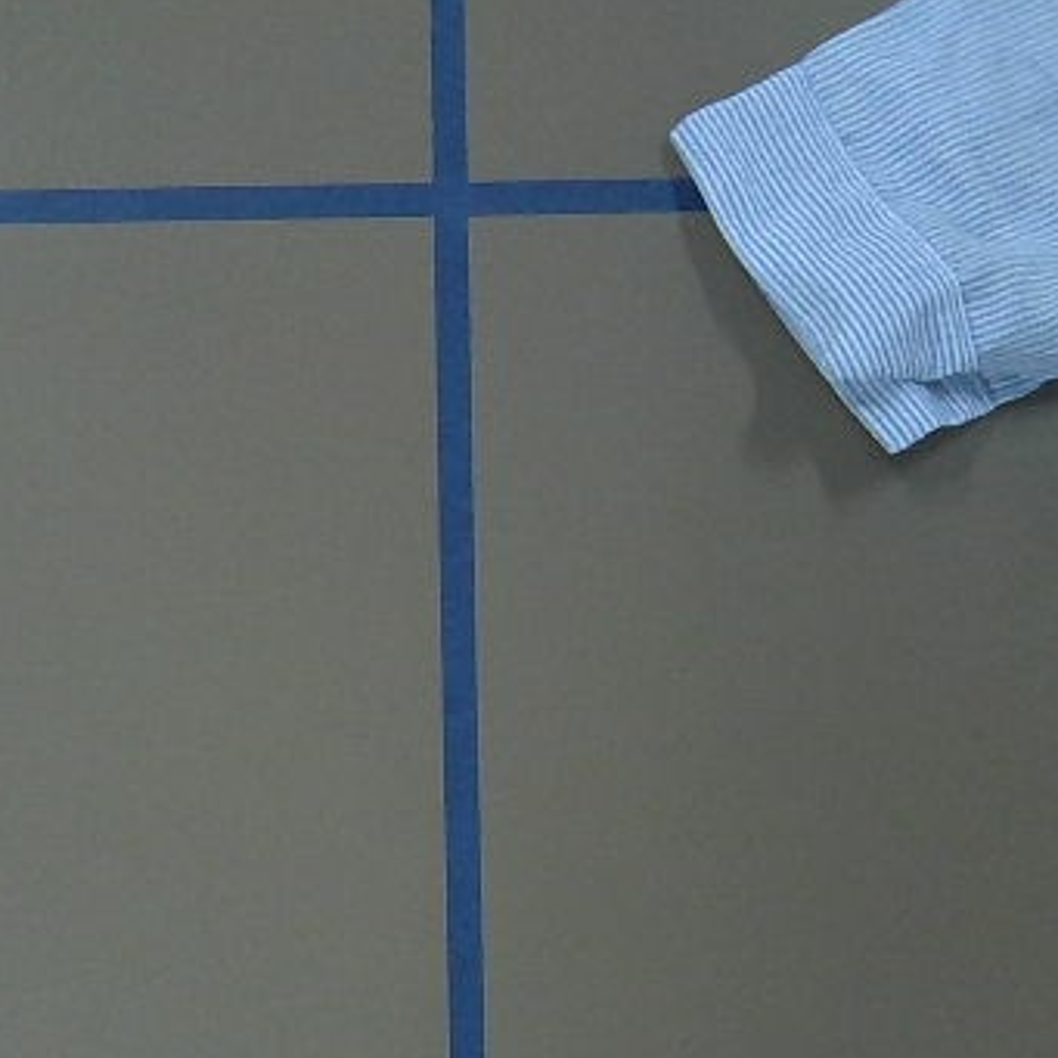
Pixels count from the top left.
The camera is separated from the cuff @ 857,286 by 39.6cm.
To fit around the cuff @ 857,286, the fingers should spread 4.3cm.
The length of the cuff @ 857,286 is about 11.2cm.
